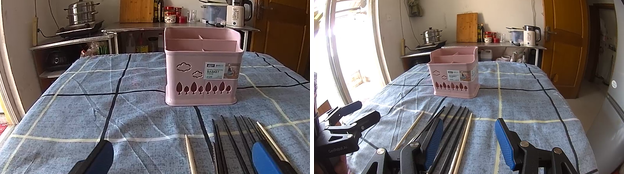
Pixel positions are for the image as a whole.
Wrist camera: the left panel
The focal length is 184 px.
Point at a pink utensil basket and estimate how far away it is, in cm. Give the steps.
Location: (203, 67)
Edge pixels: (166, 66), (240, 66)
Apparent size = 240 − 166 = 74 px
Physical size ≈ 14.1 cm
Depth = focal length × physical size ÷ apparent size = 184 × 14.1 ÷ 74 = 35.1 cm
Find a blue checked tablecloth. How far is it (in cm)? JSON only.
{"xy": [124, 112], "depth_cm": 32.8}
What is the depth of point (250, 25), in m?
1.448
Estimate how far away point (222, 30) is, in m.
0.391
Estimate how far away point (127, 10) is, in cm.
149.7
